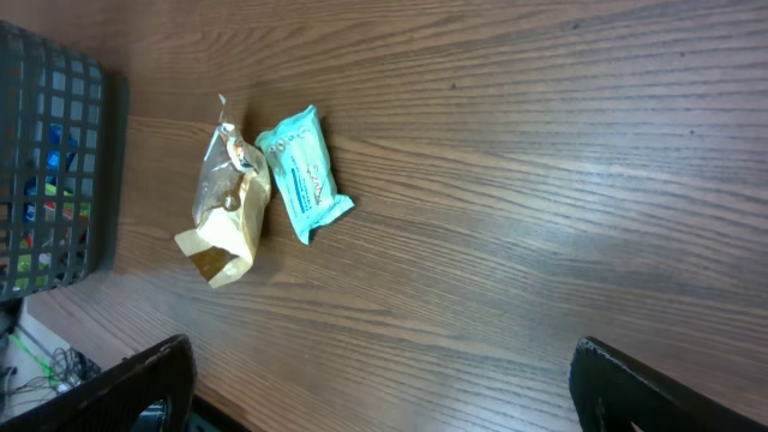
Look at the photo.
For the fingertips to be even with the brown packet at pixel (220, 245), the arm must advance 11.4 inches.
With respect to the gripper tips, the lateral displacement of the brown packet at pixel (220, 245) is 6.8 inches left.
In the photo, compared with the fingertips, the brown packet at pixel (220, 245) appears higher.
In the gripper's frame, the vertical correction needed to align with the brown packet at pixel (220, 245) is 5.2 inches down.
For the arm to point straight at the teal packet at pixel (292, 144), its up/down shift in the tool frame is 1.2 inches down.
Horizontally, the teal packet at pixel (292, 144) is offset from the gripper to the left.
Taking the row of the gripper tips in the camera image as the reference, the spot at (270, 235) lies above it.
